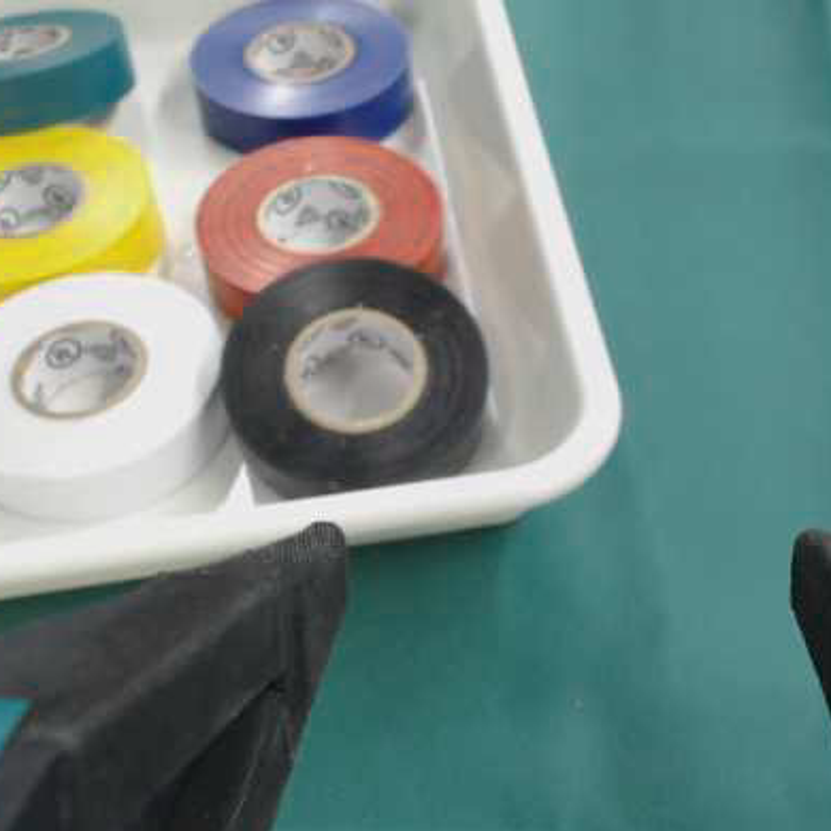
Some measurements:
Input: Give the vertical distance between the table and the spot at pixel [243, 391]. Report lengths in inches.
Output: 1 inch
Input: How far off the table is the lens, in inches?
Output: 11 inches
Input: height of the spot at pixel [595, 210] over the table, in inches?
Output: 0 inches
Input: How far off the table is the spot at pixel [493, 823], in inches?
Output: 0 inches
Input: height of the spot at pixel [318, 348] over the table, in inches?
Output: 1 inch
